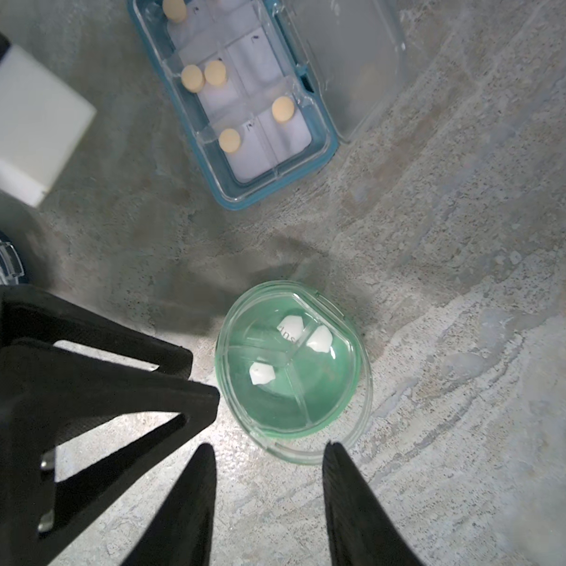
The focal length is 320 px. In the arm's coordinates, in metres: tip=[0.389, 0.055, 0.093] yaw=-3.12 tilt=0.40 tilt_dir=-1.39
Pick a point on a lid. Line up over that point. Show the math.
Lid: pixel (293, 368)
Spot straight below the gripper: (273, 368)
Error right in the picture ~ 0.011 m
Error up in the picture ~ 0.001 m
Picture right, in the arm's axes = (cos(yaw), sin(yaw)) = (cos(-3.12), sin(-3.12)) = (-1.000, -0.022)
Picture up, in the arm's axes = (-sin(yaw), cos(yaw)) = (0.022, -1.000)
Move = error right * picture right + error up * picture up = 0.011 * (-1.000, -0.022) + 0.001 * (0.022, -1.000) = (-0.011, -0.001) m
Target = tip + move = (0.389, 0.055) + (-0.011, -0.001) = (0.378, 0.054) m
Length of the move = sqrt((-0.011)**2 + (-0.001)**2) = 0.011 m
Lined up before moving (within 0.02 m)? 0.011 < 0.02, so yes
